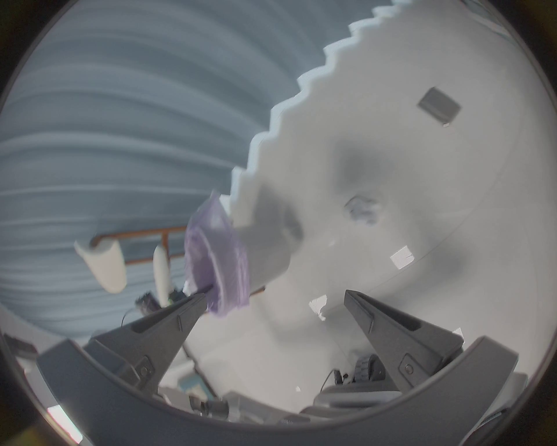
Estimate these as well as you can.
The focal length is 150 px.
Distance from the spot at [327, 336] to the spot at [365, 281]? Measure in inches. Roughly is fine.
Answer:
around 12 in
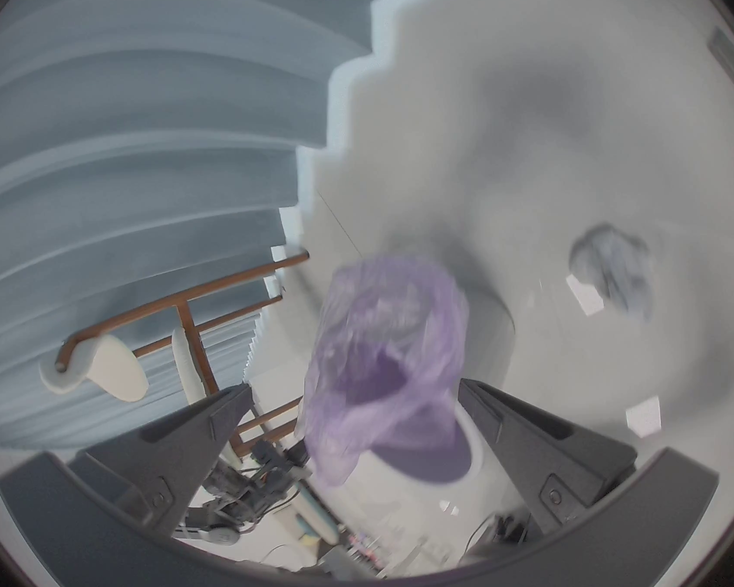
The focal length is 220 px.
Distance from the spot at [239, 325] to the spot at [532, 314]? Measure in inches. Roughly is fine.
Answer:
around 48 in
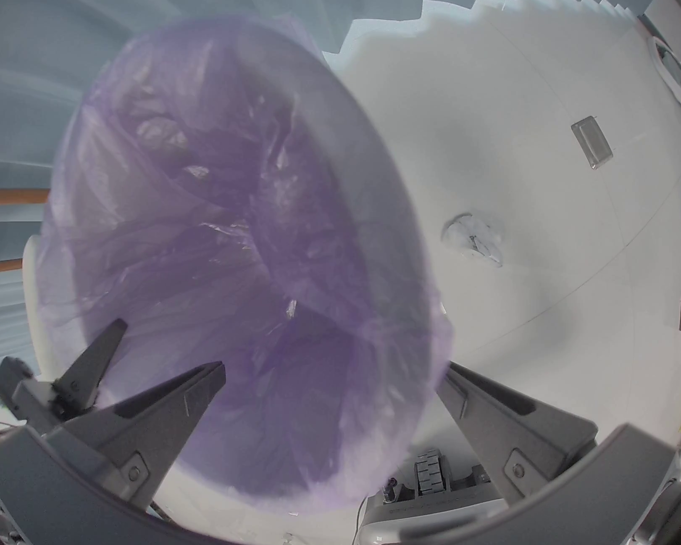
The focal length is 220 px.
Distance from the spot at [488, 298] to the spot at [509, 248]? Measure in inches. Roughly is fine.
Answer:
around 4 in
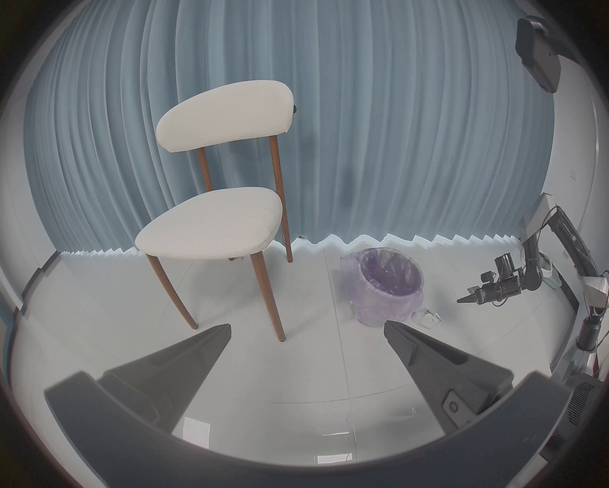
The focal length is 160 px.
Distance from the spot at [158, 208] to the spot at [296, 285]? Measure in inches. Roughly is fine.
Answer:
around 36 in
